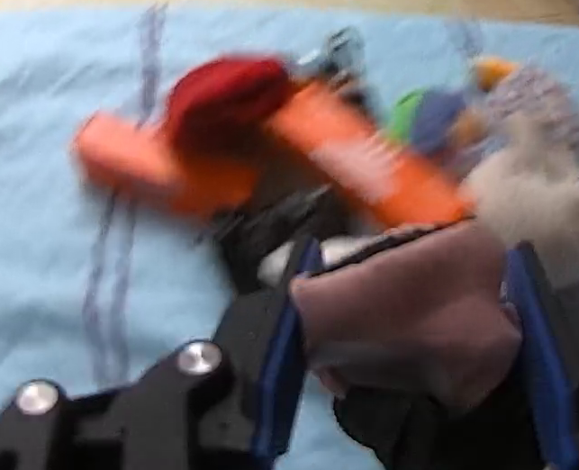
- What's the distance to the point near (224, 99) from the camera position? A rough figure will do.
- The point near (224, 99) sits about 220 millimeters away.
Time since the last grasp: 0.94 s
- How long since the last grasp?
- 0.94 s
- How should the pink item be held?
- Gently but firmly, since it looks soft.
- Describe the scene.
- A gripper with blue-lined jaws holds a soft-looking pink item above a light blue cloth with darker stripes. Behind it is a blurry pile of things, including orange packet-like items, something red, something black and some plush-looking items on the right.
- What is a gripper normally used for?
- Grasping and moving objects.
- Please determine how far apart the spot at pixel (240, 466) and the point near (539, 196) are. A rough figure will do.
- About 173 millimeters.
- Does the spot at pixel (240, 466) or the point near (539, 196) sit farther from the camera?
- The more distant is the point near (539, 196).
